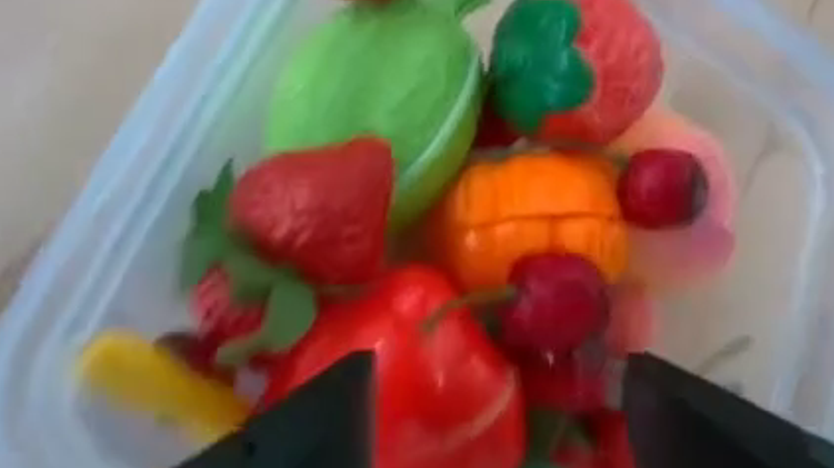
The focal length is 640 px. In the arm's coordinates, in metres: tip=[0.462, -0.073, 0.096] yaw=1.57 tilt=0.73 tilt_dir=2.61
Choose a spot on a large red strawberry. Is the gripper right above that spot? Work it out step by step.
Large red strawberry: pixel (309, 202)
Where the gripper would land: (443, 389)
Offset right in the picture ≈ -0.030 m
Offset up in the picture ≈ 0.034 m
Picture right, in the arm's axes = (cos(yaw), sin(yaw)) = (cos(1.57), sin(1.57)) = (0.001, 1.000)
Picture up, in the arm's axes = (-sin(yaw), cos(yaw)) = (-1.000, 0.001)
Move = offset right × picture right + offset up × picture up = -0.030 × (0.001, 1.000) + 0.034 × (-1.000, 0.001) = (-0.034, -0.030) m
Goal = tip + move = (0.462, -0.073) + (-0.034, -0.030) = (0.428, -0.103) m
Length of the move = √((-0.034)² + (-0.030)²) = 0.045 m
Lined up (within 0.02 m)? 0.045 ≥ 0.02, so no
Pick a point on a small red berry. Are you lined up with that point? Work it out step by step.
Small red berry: pixel (665, 190)
Where the gripper would land: (443, 389)
Offset right in the picture ≈ 0.056 m
Offset up in the picture ≈ 0.049 m
Picture right, in the arm's axes = (cos(yaw), sin(yaw)) = (cos(1.57), sin(1.57)) = (0.001, 1.000)
Picture up, in the arm's axes = (-sin(yaw), cos(yaw)) = (-1.000, 0.001)
Move = offset right × picture right + offset up × picture up = 0.056 × (0.001, 1.000) + 0.049 × (-1.000, 0.001) = (-0.049, 0.056) m
Goal = tip + move = (0.462, -0.073) + (-0.049, 0.056) = (0.413, -0.017) m
Length of the move = √((-0.049)² + 0.056²) = 0.074 m
Lined up (within 0.02 m)? 0.074 ≥ 0.02, so no
